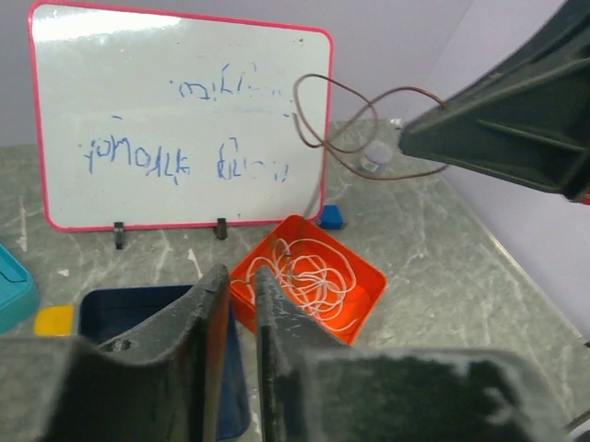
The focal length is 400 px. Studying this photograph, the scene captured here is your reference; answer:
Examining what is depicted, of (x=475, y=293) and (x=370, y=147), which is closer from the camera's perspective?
(x=475, y=293)

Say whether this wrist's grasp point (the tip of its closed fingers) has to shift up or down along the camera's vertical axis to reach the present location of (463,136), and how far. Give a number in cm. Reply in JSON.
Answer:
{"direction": "up", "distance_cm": 6.0}

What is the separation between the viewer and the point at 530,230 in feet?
2.75

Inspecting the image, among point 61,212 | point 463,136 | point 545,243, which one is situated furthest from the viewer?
point 545,243

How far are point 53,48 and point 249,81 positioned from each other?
0.26 m

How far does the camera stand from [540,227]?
0.82 metres

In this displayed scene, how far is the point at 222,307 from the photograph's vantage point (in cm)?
12.2

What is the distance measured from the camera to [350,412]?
31mm

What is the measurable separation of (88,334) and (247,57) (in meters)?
0.43

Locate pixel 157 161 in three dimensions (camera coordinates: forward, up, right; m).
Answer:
(0.555, 0.085, -0.198)

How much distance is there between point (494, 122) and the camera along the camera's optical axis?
0.648ft

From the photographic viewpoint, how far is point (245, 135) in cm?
59.4

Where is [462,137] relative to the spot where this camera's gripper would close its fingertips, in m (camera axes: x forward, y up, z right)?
(0.054, 0.059, 0.101)

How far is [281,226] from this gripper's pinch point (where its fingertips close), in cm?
46.6

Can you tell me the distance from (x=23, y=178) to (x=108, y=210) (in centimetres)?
17.6

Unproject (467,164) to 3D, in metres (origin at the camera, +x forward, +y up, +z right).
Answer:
(0.208, 0.029, 0.086)

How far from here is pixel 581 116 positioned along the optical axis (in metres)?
0.20

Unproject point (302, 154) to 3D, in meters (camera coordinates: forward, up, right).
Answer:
(0.634, 0.106, 0.011)

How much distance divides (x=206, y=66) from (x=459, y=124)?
1.454ft

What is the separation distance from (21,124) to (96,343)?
1.292ft

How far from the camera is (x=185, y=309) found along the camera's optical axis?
94mm

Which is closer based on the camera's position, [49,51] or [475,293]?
[49,51]

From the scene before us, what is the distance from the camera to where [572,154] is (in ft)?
0.66

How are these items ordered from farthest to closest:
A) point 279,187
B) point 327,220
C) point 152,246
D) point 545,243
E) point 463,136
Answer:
point 545,243 → point 327,220 → point 279,187 → point 152,246 → point 463,136

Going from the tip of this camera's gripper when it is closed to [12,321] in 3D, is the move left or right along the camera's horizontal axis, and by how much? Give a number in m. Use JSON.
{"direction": "left", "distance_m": 0.318}

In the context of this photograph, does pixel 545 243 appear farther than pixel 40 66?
Yes

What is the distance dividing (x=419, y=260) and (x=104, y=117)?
1.879 ft
